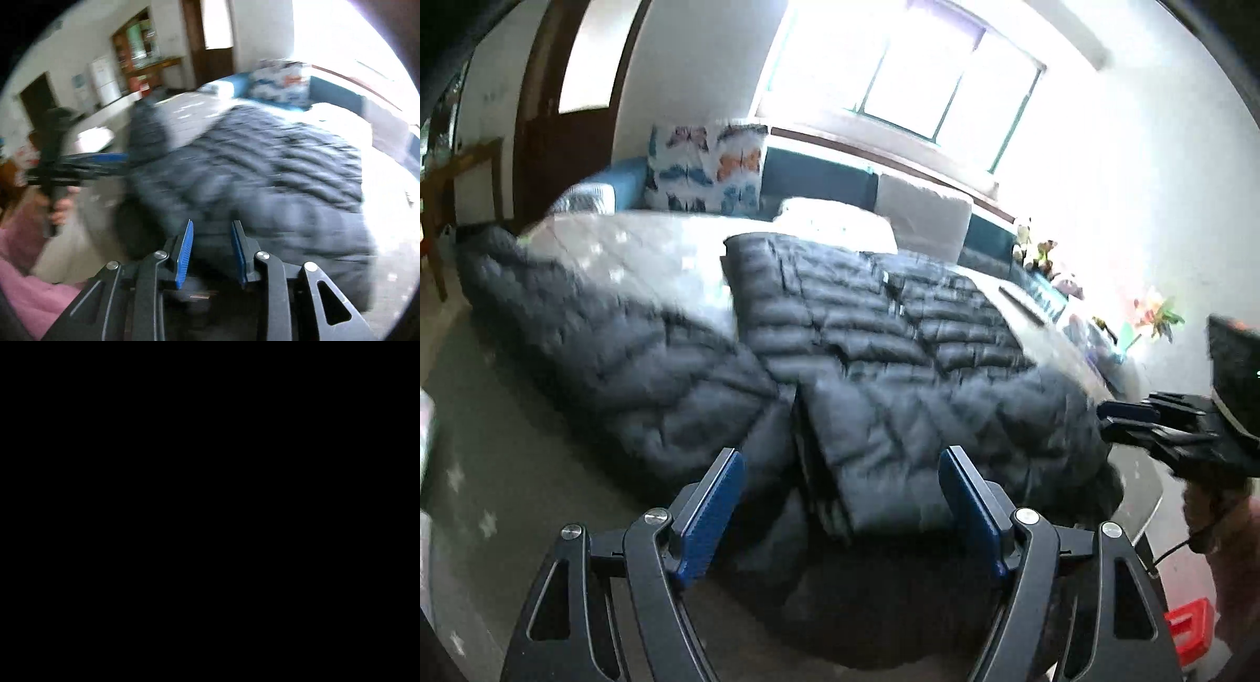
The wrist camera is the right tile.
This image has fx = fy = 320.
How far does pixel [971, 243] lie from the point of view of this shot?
approx. 186.3 cm
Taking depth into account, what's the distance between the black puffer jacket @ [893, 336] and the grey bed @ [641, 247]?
approx. 36.5 cm
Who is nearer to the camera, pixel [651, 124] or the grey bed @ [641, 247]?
the grey bed @ [641, 247]
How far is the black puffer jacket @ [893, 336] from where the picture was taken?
approx. 32.8 cm
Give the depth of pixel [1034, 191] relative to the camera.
approx. 200.1 cm
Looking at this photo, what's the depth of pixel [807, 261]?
approx. 38.5 cm
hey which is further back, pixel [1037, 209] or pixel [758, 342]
pixel [1037, 209]
